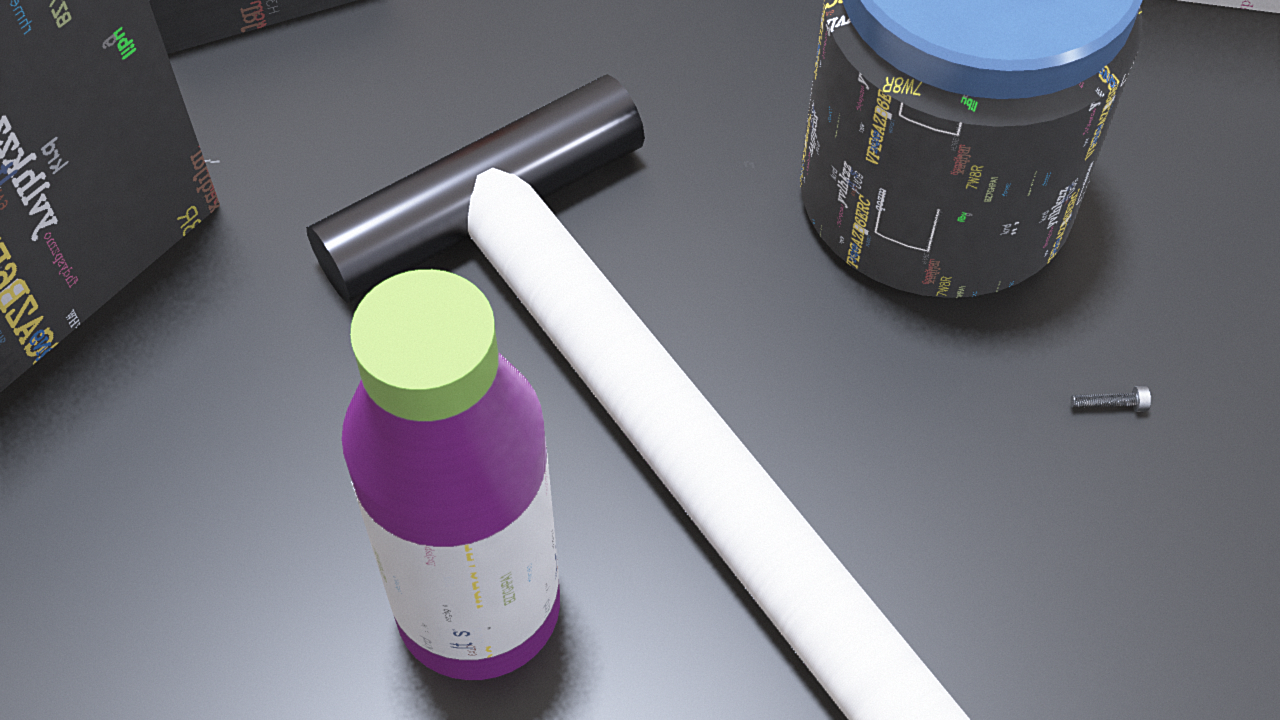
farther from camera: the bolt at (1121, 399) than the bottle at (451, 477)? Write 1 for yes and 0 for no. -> 1
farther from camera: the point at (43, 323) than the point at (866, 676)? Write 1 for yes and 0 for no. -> 1
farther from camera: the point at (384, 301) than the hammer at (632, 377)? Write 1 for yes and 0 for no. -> 0
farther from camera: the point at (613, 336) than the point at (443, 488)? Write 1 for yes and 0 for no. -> 1
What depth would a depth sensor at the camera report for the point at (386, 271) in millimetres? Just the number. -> 504
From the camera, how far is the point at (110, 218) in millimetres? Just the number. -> 494
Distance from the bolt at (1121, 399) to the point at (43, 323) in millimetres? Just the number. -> 326
